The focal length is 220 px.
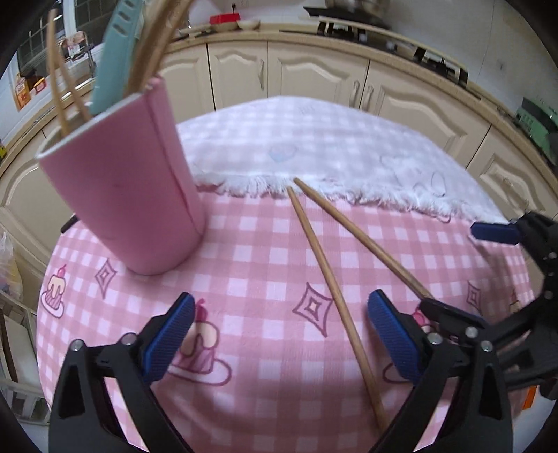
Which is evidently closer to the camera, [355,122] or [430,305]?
[430,305]

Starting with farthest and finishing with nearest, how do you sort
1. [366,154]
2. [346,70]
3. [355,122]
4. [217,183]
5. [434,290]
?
[346,70], [355,122], [366,154], [217,183], [434,290]

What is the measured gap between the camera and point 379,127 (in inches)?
9.55

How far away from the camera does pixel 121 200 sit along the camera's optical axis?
7.8cm

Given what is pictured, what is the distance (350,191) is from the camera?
17.2cm

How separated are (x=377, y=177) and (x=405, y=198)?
34 mm

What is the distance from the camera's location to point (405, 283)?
0.432 ft

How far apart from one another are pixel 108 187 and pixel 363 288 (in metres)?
0.153

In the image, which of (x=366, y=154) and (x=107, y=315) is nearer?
(x=107, y=315)

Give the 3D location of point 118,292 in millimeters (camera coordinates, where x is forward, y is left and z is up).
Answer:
(120, 119, -43)

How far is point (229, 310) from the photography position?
0.397ft

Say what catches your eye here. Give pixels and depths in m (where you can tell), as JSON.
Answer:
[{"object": "pink checked tablecloth", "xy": [251, 265], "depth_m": 0.138}, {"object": "pink cup", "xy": [126, 195], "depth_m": 0.078}, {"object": "teal utensil", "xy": [113, 59]}]

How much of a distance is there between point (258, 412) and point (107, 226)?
0.127 metres

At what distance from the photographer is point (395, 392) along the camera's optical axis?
0.296ft

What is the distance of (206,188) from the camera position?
17.2 cm

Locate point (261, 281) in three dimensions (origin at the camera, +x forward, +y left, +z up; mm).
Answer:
(132, 13, -30)

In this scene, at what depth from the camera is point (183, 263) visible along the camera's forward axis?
13.6cm

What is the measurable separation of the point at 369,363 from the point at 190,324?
10.6 centimetres
